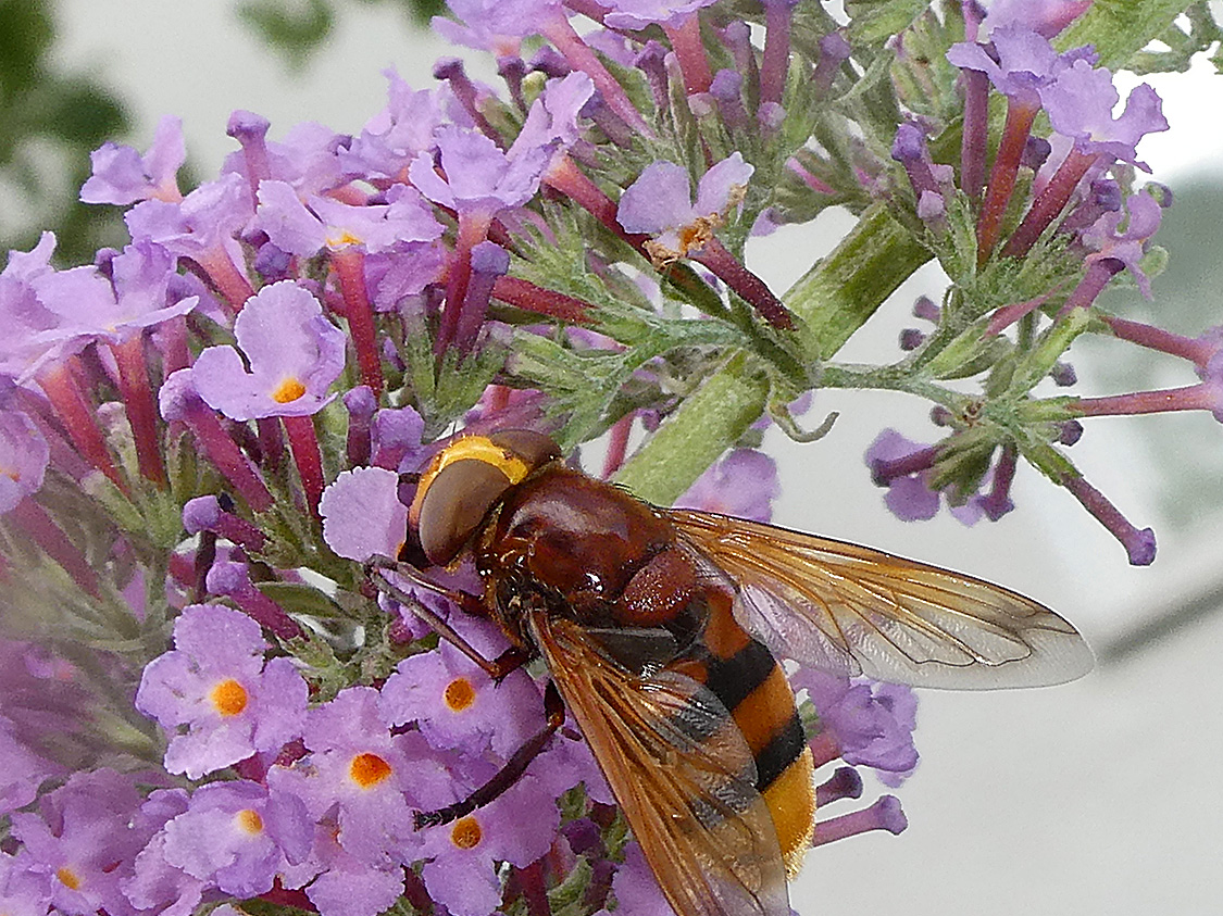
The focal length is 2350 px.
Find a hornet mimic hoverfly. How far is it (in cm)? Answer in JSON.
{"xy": [698, 663], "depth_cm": 8.6}
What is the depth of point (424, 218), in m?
0.083
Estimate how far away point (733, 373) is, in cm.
9.1
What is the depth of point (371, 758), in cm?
7.8
